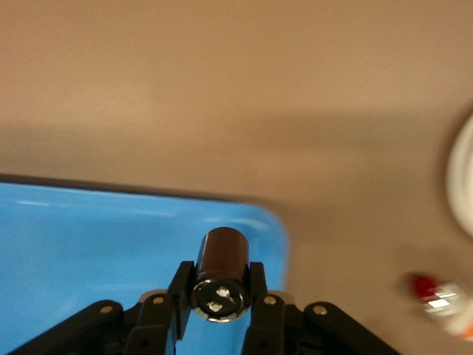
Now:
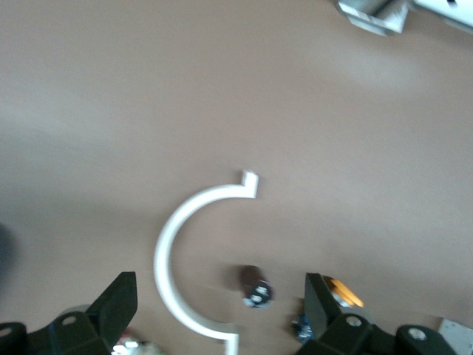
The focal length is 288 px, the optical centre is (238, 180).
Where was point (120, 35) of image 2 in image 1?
out of view
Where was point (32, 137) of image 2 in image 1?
[283, 85]
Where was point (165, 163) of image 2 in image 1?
[445, 67]
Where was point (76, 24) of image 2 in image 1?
out of view
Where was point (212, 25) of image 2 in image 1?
out of view
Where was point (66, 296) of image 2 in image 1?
[359, 252]
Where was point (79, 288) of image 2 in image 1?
[371, 241]
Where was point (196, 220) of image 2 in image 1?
out of view
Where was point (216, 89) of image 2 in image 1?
out of view
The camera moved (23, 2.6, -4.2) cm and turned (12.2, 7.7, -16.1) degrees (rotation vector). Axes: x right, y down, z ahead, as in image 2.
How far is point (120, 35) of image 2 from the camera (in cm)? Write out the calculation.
In image 1: out of view, so can't triangulate
Depth ≈ 30.0 cm
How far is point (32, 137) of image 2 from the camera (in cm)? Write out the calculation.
In image 1: (283, 85)
Lens distortion: small
Without the rotation = (283, 85) rotated by (-12.2, -7.7, 16.1) degrees = (258, 160)
Parallax in x = 258 - 32 = 226 px
Pixels from centre = 258 - 238 = 20 px
Depth = (focal length * move right - pixels from centre * move ahead) / parallax = (288 * 23 - 20 * (-4.2)) / 226 = (6624 - (-84)) / 226 = 6708 / 226 = 29.7 cm
